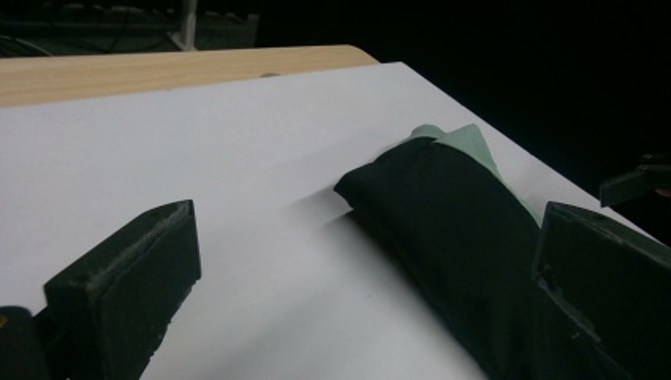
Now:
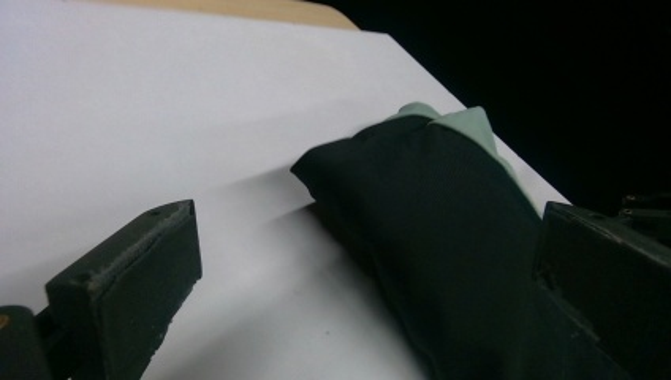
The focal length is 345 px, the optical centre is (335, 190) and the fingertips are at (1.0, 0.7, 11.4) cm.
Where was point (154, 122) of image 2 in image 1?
[235, 168]
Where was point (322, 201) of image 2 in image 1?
[358, 209]
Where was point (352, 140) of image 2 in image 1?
[374, 163]
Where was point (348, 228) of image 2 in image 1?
[376, 224]
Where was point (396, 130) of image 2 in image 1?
[407, 152]
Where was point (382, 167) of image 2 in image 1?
[396, 180]
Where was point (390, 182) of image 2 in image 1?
[402, 190]
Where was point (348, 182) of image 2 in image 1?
[374, 193]
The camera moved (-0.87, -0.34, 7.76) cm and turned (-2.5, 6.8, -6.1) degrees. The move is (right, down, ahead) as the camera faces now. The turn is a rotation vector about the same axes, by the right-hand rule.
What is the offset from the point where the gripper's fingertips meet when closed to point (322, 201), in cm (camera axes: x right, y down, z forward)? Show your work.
Same point in image 1: (358, 209)
Lens distortion: small
Corrected for the turn = (358, 209) rotated by (2.5, -6.8, 6.1) degrees = (316, 194)
Parallax in y = 194 − 201 = -7 px, too small to triangulate
Depth ≈ 16.8 cm
Right of the camera = (x − centre x) × depth / focal length = (322 − 335) × 16.8 / 345 = -0.6 cm
Down from the camera = (y − centre y) × depth / focal length = (201 − 190) × 16.8 / 345 = 0.5 cm
From the fingertips = (right, down, depth) − fingertips = (-0.6, 0.5, 16.8) − (1.0, 0.7, 11.4) = (-1.6, -0.2, 5.4) cm
Between the fingers? no
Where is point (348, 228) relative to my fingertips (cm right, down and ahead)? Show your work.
Same point in image 1: (376, 224)
Lens distortion: small
Corrected for the turn = (376, 224) rotated by (2.5, -6.8, 6.1) degrees = (332, 211)
Parallax in y = 211 − 228 = -17 px
Pixels from centre = 211 − 190 = 21 px
Depth = (focal length × move down − pixels from centre × move ahead) / parallax = (345 × (-0.34) − 21 × 7.76) / (-17) = (-117.3 − 162.96) / (-17) = -280.26 / (-17) = 16.5 cm
Right of the camera = (x − centre x) × depth / focal length = (348 − 335) × 16.5 / 345 = 0.6 cm
Down from the camera = (y − centre y) × depth / focal length = (228 − 190) × 16.5 / 345 = 1.8 cm
From the fingertips = (right, down, depth) − fingertips = (0.6, 1.8, 16.5) − (1.0, 0.7, 11.4) = (-0.4, 1.1, 5.1) cm
Between the fingers? no
